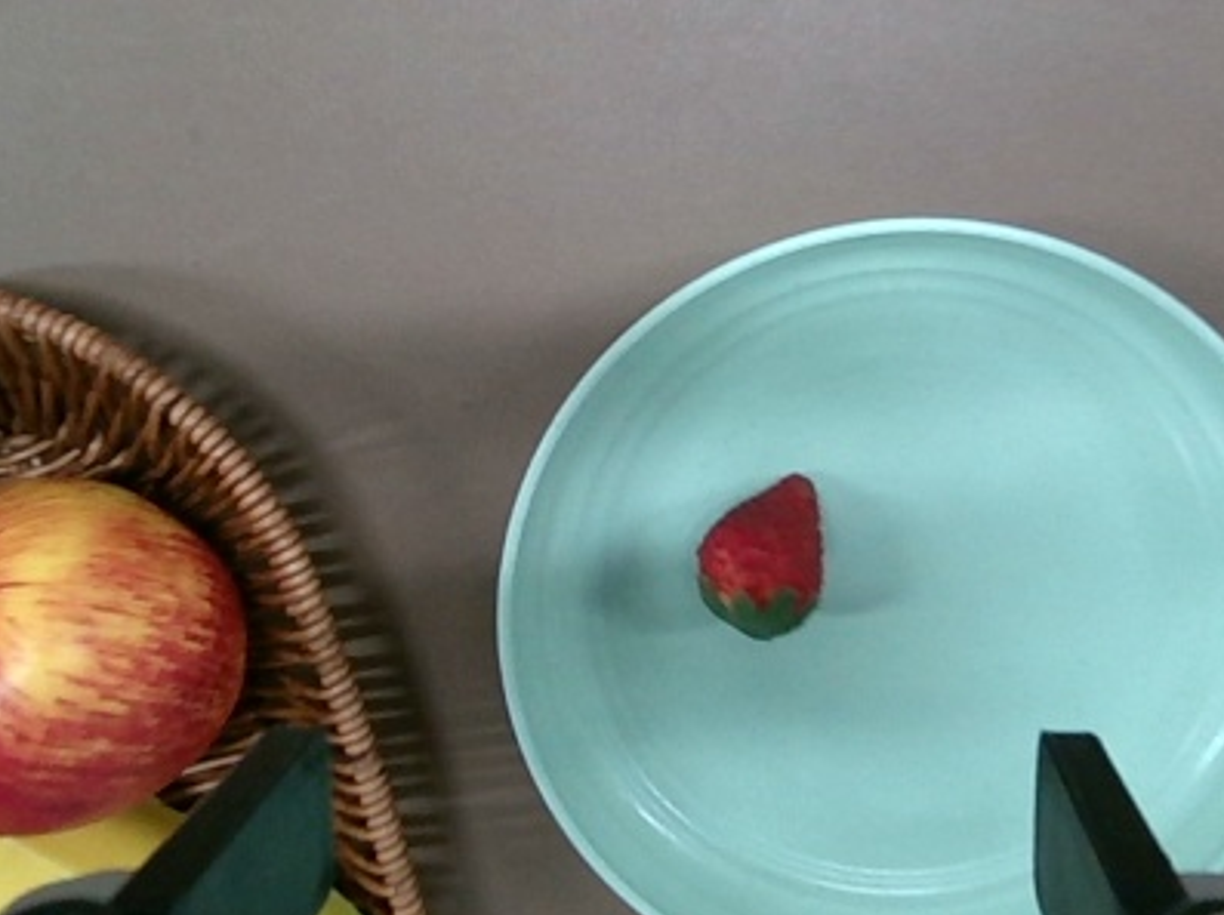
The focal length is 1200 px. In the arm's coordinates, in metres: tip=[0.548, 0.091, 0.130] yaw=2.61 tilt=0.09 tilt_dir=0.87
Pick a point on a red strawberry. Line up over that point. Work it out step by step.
Red strawberry: pixel (763, 553)
Going straight down, the gripper lands at: (728, 462)
Gap right in the image ~ 0.008 m
Gap up in the image ~ -0.012 m
Image right, in the arm's axes = (cos(yaw), sin(yaw)) = (cos(2.61), sin(2.61)) = (-0.862, 0.507)
Image up, in the arm's axes = (-sin(yaw), cos(yaw)) = (-0.507, -0.862)
Move = gap right * image right + gap up * image up = 0.008 * (-0.862, 0.507) + (-0.012) * (-0.507, -0.862) = (-0.001, 0.014) m
Target = tip + move = (0.548, 0.091) + (-0.001, 0.014) = (0.547, 0.105) m
Length of the move = sqrt((-0.001)**2 + 0.014**2) = 0.014 m
Lined up before moving (within 0.02 m)? 0.014 < 0.02, so yes
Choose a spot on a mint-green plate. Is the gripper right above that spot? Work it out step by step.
Mint-green plate: pixel (1077, 531)
Going straight down, the gripper lands at: (728, 462)
Gap right in the image ~ 0.087 m
Gap up in the image ~ -0.020 m
Image right, in the arm's axes = (cos(yaw), sin(yaw)) = (cos(2.61), sin(2.61)) = (-0.862, 0.507)
Image up, in the arm's axes = (-sin(yaw), cos(yaw)) = (-0.507, -0.862)
Move = gap right * image right + gap up * image up = 0.087 * (-0.862, 0.507) + (-0.020) * (-0.507, -0.862) = (-0.065, 0.061) m
Target = tip + move = (0.548, 0.091) + (-0.065, 0.061) = (0.483, 0.152) m
Length of the move = sqrt((-0.065)**2 + 0.061**2) = 0.089 m
Lined up (within 0.02 m)? 0.089 >= 0.02, so no
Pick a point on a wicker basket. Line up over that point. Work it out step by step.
Wicker basket: pixel (29, 392)
Going straight down, the gripper lands at: (728, 462)
Gap right in the image ~ -0.166 m
Gap up in the image ~ 0.023 m
Image right, in the arm's axes = (cos(yaw), sin(yaw)) = (cos(2.61), sin(2.61)) = (-0.862, 0.507)
Image up, in the arm's axes = (-sin(yaw), cos(yaw)) = (-0.507, -0.862)
Move = gap right * image right + gap up * image up = -0.166 * (-0.862, 0.507) + 0.023 * (-0.507, -0.862) = (0.131, -0.104) m
Target = tip + move = (0.548, 0.091) + (0.131, -0.104) = (0.679, -0.013) m
Length of the move = sqrt(0.131**2 + (-0.104)**2) = 0.167 m
Lined up before moving (within 0.02 m)? 0.167 >= 0.02, so no
